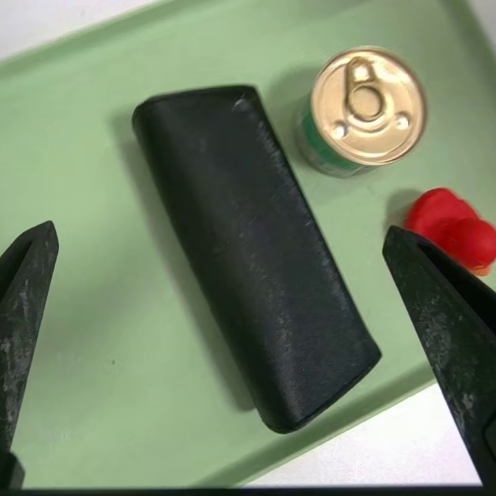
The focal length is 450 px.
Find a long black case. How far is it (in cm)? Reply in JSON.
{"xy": [251, 249], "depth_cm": 22.2}
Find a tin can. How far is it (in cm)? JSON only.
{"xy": [366, 110], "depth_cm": 23.9}
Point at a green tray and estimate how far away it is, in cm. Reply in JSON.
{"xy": [76, 385], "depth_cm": 24.3}
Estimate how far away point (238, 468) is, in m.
0.244
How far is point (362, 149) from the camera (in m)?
0.235
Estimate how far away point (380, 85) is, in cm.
24.0
